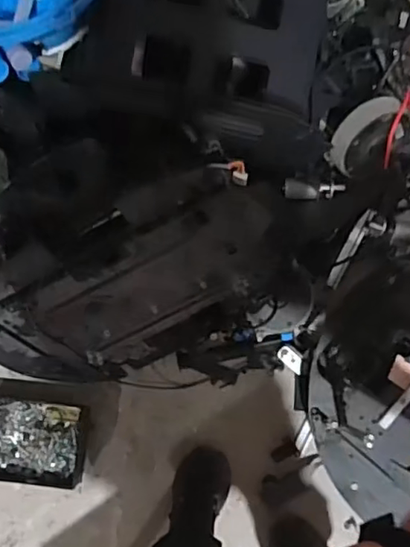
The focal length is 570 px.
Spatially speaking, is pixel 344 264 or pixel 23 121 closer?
pixel 23 121

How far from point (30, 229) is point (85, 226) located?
0.08m

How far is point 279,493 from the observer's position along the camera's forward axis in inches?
46.57

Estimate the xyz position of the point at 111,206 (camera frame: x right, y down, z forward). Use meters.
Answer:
(-0.140, -0.099, 0.860)

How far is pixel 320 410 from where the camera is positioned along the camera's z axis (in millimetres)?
1105

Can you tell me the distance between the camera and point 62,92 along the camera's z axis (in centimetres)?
80.9

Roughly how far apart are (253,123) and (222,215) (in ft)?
0.49

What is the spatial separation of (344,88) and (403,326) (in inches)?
18.84

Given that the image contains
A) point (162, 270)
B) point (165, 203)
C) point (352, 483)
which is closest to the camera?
point (165, 203)

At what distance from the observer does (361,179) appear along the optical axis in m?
1.08

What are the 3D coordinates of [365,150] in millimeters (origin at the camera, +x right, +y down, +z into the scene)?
(280, -212, 1027)

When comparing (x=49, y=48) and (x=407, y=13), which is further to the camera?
(x=407, y=13)

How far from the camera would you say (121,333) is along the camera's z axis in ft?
3.54

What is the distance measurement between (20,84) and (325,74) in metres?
0.60

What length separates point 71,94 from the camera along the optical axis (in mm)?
807

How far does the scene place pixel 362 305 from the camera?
46.70 inches

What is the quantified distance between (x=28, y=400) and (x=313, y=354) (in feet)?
2.08

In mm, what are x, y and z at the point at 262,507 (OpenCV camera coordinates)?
(119, 492, 1181)

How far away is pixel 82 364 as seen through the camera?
1.11 metres

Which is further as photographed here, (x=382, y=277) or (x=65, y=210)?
(x=382, y=277)

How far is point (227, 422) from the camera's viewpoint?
122.0cm

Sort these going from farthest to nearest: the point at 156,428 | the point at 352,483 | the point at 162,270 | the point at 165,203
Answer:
the point at 156,428, the point at 352,483, the point at 162,270, the point at 165,203

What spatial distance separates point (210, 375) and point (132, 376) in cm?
16.8
